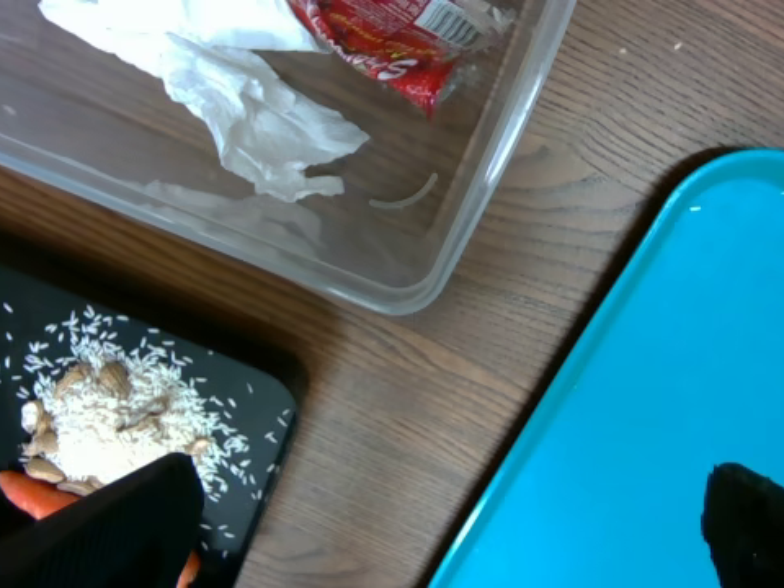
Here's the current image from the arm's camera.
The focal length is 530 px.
Q1. How far away from the viewer does the carrot at (33, 495) sit?
A1. approximately 31.9 cm

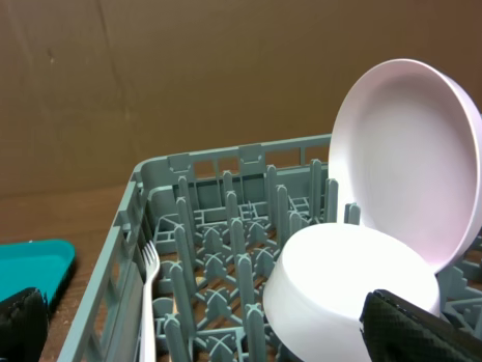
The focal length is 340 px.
Q2. How far away from the viewer does the fork at (150, 256) sit?
A2. approximately 36.4 cm

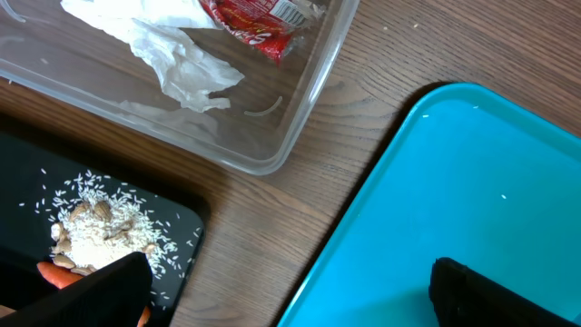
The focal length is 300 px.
Q3. How far away from the viewer does the teal tray at (468, 196) sit?
A3. approximately 29.1 cm

